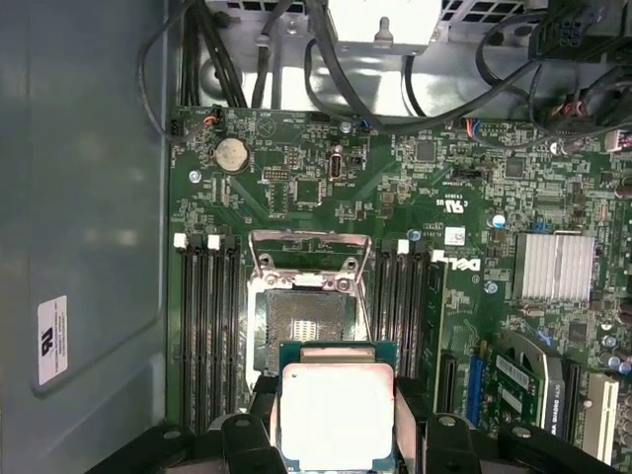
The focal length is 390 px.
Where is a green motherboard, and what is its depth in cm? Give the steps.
Location: (429, 219)
Endpoints: (169, 262), (620, 305)
Span in the image = √((620 − 169)² + (305 − 262)²) = 453 px
Actual span ≈ 30.2 cm
Distance = focal length × actual span ÷ span in the image = 390 × 30.2 ÷ 453 = 26.0 cm
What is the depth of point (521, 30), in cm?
25.6
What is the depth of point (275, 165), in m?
0.252
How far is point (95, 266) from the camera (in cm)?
17.4
